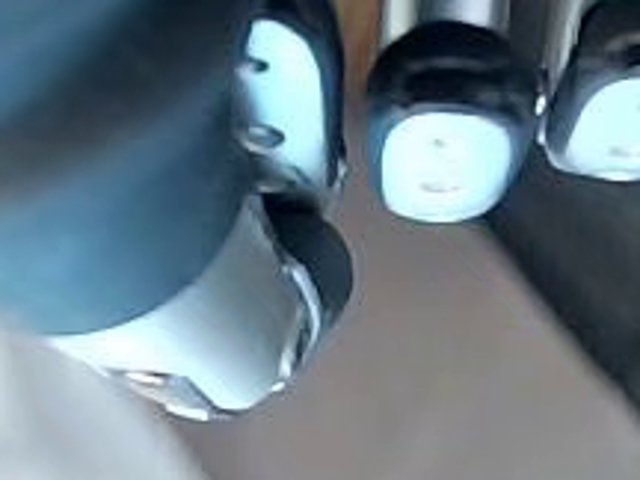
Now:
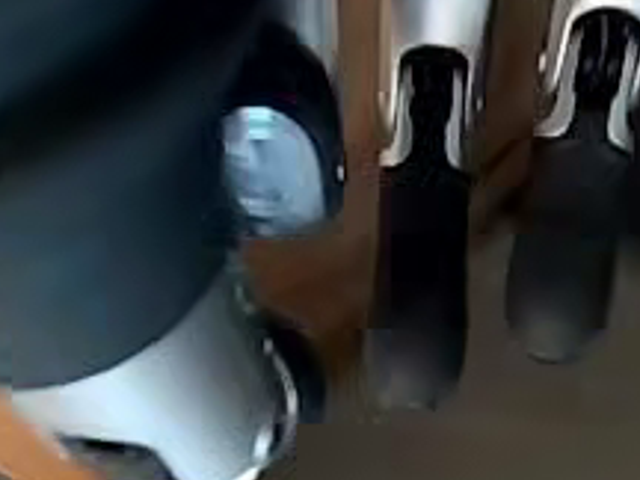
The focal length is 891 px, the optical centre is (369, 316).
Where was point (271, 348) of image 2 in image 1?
on the gripper
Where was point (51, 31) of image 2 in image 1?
on the gripper
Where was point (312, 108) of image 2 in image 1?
on the gripper
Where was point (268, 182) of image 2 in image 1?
moved
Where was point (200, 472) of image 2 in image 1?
on the gripper
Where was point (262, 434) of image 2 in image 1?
on the gripper
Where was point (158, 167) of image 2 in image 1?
on the gripper
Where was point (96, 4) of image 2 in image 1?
on the gripper
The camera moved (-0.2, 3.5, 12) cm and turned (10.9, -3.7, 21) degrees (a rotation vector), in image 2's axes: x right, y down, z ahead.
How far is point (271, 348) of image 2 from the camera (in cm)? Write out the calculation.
Match in image 1: it moves with the camera, so can't triangulate
Estimated depth: about 9.7 cm
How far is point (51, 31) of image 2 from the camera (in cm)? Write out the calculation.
Match in image 1: it moves with the camera, so can't triangulate
Estimated depth: about 5.2 cm
